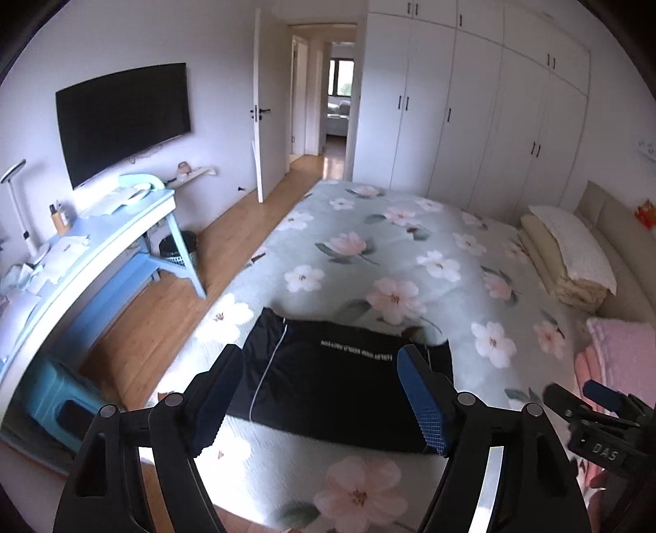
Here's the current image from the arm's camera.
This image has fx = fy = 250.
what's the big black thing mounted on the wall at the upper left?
it's a flat-screen tv.

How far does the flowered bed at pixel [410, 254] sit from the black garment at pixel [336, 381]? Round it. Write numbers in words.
Seventy centimetres

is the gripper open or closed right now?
it's open

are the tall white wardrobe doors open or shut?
they're shut

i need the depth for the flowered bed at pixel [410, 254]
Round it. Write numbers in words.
One hundred three centimetres

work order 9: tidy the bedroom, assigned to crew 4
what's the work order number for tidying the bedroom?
the work order number is 9.

